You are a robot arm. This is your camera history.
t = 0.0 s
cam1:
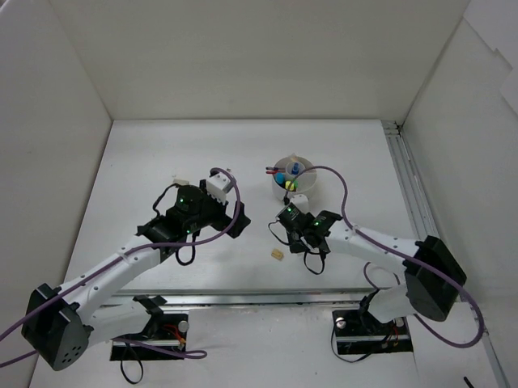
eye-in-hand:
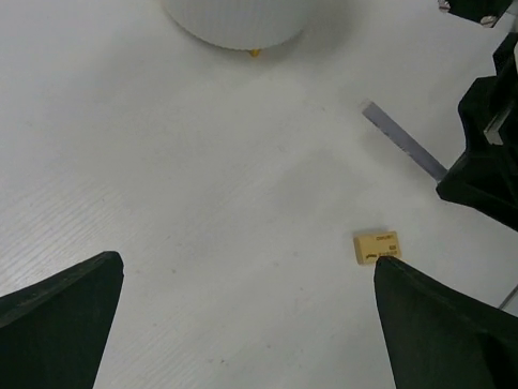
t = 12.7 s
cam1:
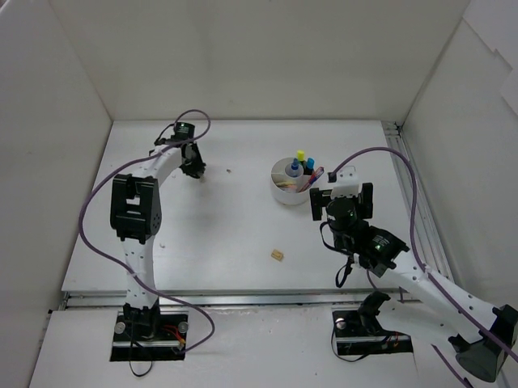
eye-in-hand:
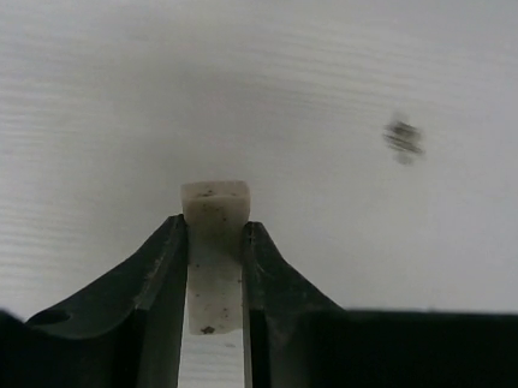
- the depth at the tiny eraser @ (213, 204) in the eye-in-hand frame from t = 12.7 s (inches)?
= 5.5
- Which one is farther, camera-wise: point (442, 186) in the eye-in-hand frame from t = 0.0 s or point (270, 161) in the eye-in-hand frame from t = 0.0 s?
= point (270, 161) in the eye-in-hand frame from t = 0.0 s
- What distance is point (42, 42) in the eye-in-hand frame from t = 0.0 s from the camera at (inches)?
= 13.2
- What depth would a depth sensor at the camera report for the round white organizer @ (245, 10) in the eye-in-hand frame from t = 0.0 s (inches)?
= 11.5
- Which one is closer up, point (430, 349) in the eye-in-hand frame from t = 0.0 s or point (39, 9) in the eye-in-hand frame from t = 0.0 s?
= point (430, 349) in the eye-in-hand frame from t = 0.0 s
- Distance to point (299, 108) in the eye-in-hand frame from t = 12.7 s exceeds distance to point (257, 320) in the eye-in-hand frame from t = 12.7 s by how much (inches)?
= 4.0
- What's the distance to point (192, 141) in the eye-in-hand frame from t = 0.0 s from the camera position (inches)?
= 13.1
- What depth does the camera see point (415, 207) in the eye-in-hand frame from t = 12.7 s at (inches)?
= 8.1
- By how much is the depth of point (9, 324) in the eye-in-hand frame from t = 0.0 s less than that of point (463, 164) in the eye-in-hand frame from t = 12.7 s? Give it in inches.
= 4.8
